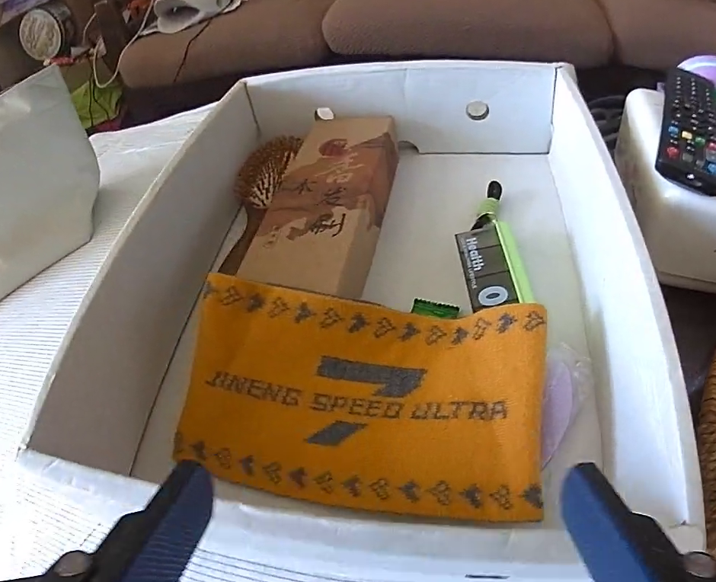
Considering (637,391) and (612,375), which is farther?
(612,375)

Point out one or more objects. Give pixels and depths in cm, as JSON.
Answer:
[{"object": "folded orange towel", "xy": [365, 410], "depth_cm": 27.5}, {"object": "brown carton", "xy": [328, 212], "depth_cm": 35.2}, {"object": "green strap case", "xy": [491, 266], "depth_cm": 32.5}, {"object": "wooden hairbrush", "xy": [258, 185], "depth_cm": 43.3}, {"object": "remote", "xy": [689, 127], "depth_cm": 26.3}, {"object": "white container", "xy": [708, 235], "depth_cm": 26.0}]

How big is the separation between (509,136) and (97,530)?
19.31 inches

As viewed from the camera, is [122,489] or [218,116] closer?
[122,489]

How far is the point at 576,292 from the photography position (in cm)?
33.0

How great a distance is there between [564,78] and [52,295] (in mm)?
564

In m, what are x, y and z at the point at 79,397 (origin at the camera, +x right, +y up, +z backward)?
(-0.165, -0.058, -0.237)

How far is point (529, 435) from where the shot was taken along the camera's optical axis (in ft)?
0.770

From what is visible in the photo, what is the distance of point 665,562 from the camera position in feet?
0.197

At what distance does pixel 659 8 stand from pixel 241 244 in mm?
1138

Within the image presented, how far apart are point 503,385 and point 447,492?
0.224ft

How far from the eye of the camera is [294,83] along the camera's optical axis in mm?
426

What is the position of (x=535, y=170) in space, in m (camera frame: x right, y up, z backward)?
(0.171, 0.121, -0.429)

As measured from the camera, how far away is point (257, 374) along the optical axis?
0.289 metres

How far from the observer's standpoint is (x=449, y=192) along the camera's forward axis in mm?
424

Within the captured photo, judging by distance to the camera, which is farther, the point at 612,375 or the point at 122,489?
the point at 612,375

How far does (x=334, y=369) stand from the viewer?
289 mm

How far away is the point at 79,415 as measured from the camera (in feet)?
0.771
